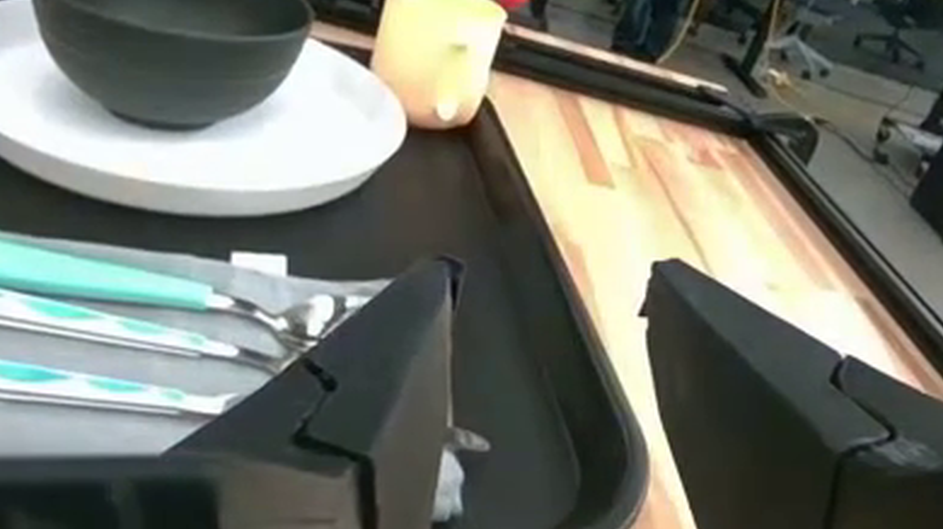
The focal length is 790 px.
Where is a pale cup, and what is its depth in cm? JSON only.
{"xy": [443, 44], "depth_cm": 52.7}
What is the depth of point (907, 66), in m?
4.403
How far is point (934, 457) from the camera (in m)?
0.056
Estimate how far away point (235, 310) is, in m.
0.324
